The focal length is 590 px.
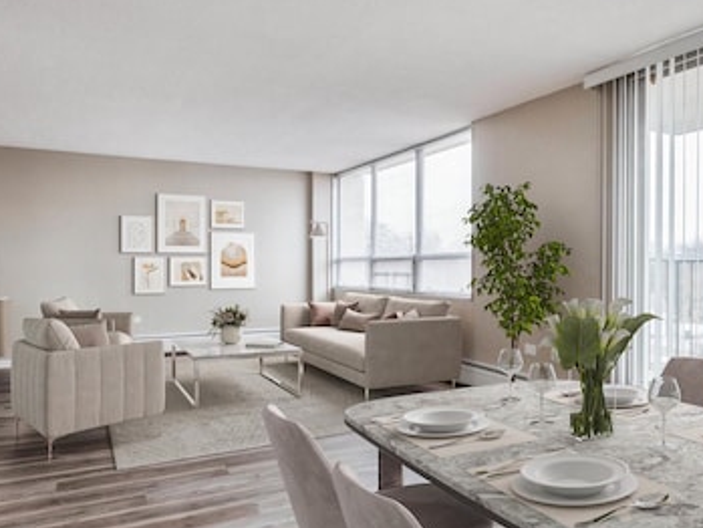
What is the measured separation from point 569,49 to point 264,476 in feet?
10.4

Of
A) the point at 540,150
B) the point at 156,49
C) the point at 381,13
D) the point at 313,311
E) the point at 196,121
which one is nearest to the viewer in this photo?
the point at 381,13

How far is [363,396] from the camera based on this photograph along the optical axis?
5249mm

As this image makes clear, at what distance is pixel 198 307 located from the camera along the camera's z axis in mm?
8043

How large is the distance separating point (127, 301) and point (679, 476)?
23.9ft

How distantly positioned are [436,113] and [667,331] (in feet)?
8.89

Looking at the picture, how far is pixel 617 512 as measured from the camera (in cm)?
118

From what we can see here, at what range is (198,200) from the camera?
26.6 feet

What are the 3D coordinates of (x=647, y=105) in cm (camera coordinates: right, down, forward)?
(196, -104, 384)

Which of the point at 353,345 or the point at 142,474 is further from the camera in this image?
the point at 353,345

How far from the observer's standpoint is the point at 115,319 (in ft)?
20.3

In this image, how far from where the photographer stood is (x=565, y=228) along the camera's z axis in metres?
4.57

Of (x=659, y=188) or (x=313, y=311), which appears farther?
(x=313, y=311)

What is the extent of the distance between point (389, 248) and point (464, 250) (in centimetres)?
161

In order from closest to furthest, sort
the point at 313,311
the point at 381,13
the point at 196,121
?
the point at 381,13, the point at 196,121, the point at 313,311

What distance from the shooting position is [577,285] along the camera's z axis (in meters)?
4.46

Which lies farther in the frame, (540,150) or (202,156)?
(202,156)

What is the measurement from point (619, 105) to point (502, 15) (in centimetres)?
136

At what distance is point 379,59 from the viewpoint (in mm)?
3964

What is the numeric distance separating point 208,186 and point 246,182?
537mm

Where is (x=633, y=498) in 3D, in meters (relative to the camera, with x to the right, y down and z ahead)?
(0.60, 0.50, 1.25)

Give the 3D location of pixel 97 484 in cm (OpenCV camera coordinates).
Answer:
(-136, 118, 326)

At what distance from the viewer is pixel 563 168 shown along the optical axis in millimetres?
4590
